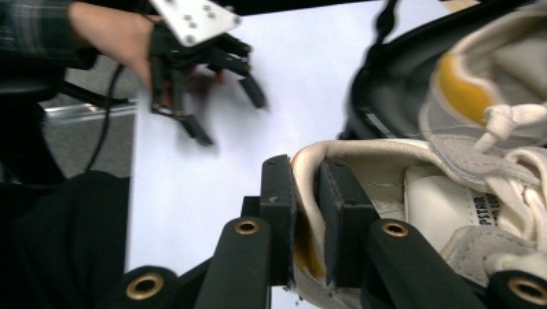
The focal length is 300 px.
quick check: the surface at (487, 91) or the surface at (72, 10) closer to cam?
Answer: the surface at (487, 91)
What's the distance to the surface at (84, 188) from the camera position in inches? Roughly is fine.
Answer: 14 inches
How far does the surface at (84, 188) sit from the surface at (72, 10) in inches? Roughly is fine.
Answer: 8 inches
